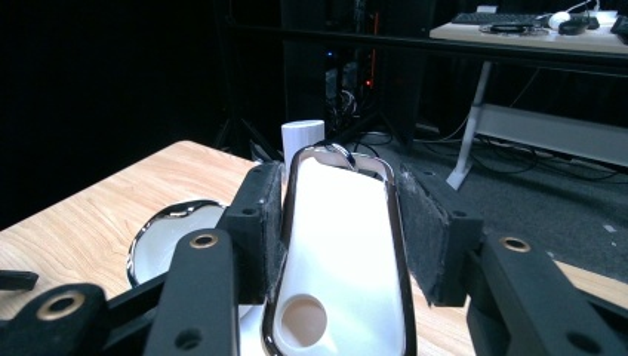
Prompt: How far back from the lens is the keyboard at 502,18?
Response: 1.120 meters

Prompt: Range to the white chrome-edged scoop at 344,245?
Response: 0.082 meters

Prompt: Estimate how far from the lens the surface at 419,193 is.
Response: 0.084 meters

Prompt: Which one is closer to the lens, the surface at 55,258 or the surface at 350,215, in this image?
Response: The surface at 350,215

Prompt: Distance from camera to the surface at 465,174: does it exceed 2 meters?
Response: Nope

